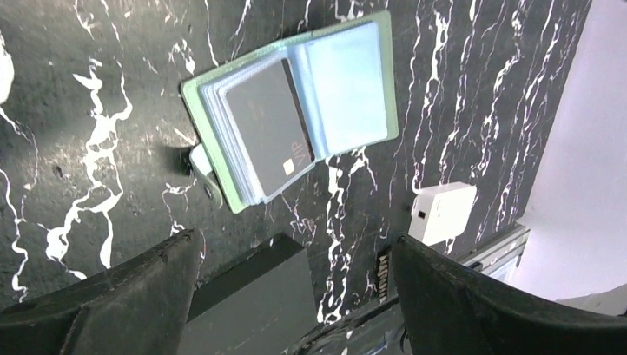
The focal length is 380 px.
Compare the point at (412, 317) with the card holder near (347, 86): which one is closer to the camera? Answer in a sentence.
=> I'd say the point at (412, 317).
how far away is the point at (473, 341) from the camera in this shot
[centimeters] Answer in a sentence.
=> The point at (473, 341) sits about 8.0 cm away.
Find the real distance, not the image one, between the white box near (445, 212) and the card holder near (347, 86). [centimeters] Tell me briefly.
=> 25.4 cm or so.
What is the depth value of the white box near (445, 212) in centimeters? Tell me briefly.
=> Roughly 46.8 cm from the viewpoint.
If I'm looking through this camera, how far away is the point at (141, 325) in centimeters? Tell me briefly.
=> 9.4 cm, roughly.
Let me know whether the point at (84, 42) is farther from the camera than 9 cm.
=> Yes.
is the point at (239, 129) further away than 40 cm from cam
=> No.
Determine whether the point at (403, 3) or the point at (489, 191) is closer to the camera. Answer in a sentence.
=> That's the point at (403, 3).
